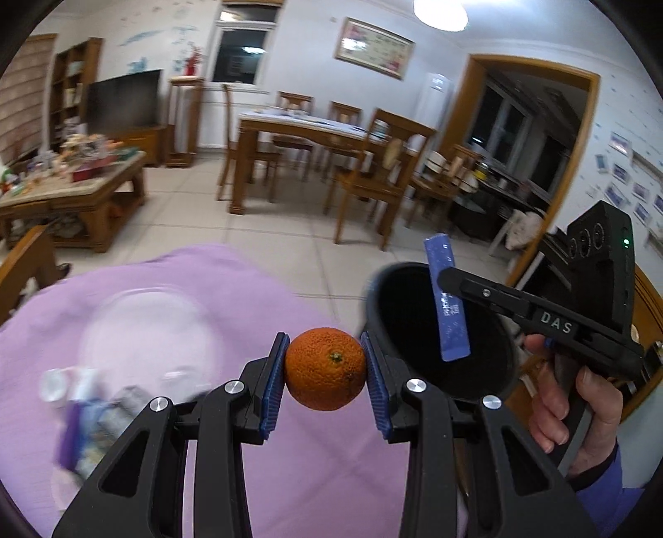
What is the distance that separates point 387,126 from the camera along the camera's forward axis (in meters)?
1.37

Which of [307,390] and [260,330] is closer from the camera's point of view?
[307,390]

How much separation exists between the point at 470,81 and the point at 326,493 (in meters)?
4.19

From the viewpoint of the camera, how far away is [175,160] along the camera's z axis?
2.44 m

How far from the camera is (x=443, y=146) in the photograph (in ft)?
9.96

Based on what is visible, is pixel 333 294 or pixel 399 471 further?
pixel 333 294

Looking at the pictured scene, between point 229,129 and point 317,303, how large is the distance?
155.9 cm

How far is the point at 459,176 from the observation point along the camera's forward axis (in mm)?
2342

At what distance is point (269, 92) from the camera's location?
257.6 centimetres

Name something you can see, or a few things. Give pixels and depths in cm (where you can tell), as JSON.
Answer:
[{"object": "dining chairs", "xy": [365, 174]}, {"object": "purple tablecloth", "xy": [187, 289], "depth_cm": 27.4}, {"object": "blue packet", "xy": [448, 304]}]

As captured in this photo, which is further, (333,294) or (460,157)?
(460,157)

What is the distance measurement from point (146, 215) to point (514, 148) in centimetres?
561.3

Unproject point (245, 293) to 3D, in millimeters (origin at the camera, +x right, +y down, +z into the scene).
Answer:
(-97, 20, 296)

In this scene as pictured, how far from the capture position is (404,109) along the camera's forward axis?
289.5 cm

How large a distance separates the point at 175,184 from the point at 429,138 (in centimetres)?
228.5

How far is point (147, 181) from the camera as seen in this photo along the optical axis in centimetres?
205.6

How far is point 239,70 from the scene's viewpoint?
234.6 cm

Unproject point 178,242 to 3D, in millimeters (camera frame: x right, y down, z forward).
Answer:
(-978, -229, 1481)
